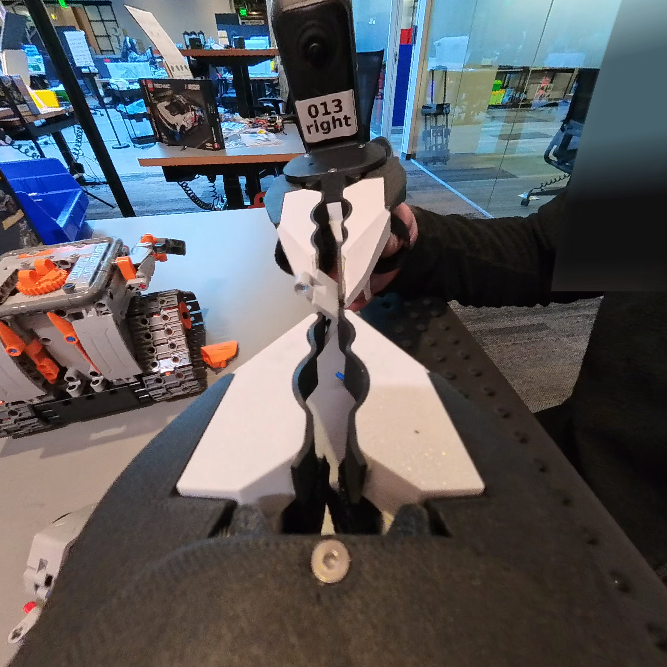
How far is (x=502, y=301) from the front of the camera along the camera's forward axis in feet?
1.28

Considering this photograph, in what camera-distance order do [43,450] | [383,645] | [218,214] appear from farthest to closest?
[218,214] → [43,450] → [383,645]

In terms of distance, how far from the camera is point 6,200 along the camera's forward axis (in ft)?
1.23

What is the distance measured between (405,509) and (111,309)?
0.765 ft

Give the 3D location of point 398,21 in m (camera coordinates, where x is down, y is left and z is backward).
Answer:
(-3.675, -0.766, -3.816)

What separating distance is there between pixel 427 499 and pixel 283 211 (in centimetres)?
17.5

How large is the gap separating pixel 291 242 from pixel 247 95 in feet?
9.64

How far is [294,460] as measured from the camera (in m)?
0.07

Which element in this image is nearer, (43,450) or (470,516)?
(470,516)

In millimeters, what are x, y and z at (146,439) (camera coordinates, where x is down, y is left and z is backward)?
(85, 151, -247)

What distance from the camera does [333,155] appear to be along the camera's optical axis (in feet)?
0.75

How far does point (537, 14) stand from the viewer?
2.36m

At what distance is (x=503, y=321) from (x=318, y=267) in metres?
1.67

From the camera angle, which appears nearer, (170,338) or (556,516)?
(556,516)

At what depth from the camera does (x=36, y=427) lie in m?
0.24

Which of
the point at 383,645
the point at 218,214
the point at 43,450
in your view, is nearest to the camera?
the point at 383,645

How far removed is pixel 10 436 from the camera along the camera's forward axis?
0.25m

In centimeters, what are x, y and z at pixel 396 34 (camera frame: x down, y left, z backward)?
(-358.3, -74.9, -388.7)

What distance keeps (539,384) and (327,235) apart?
4.542 ft

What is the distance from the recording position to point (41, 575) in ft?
0.50

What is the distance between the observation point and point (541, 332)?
151.1 cm

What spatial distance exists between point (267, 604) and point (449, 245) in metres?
0.36
